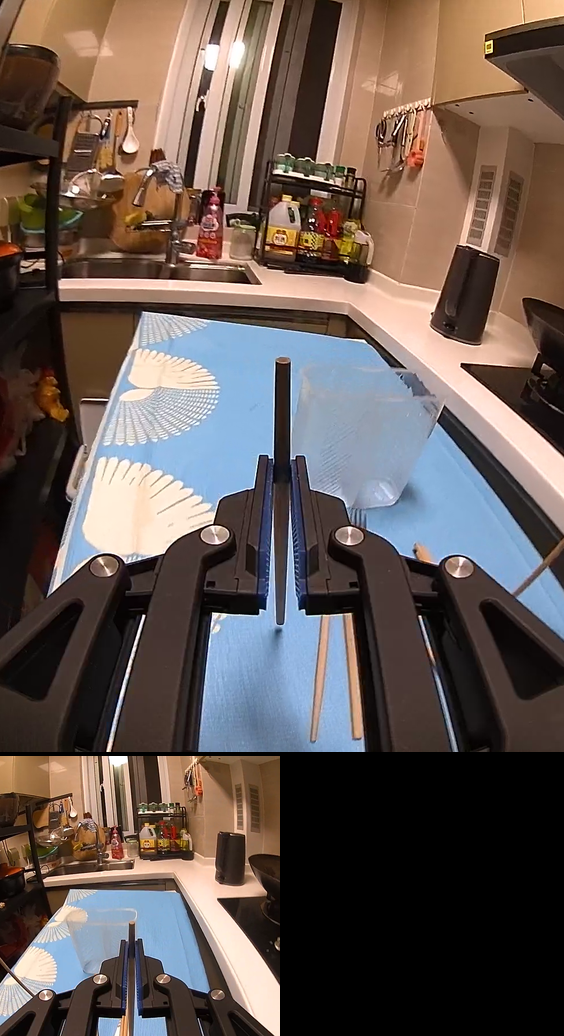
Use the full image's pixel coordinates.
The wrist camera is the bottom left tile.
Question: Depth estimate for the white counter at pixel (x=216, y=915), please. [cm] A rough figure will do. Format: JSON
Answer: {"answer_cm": 51}

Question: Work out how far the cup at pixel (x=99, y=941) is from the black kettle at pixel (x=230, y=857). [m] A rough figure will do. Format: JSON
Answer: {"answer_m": 0.66}

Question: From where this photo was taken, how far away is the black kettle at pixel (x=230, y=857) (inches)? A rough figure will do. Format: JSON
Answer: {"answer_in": 28}

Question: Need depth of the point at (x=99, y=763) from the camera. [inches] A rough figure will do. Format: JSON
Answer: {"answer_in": 50}

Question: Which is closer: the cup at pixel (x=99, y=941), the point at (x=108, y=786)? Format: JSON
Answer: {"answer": "cup at pixel (x=99, y=941)"}

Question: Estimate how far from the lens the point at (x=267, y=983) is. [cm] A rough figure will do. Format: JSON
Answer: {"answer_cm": 25}

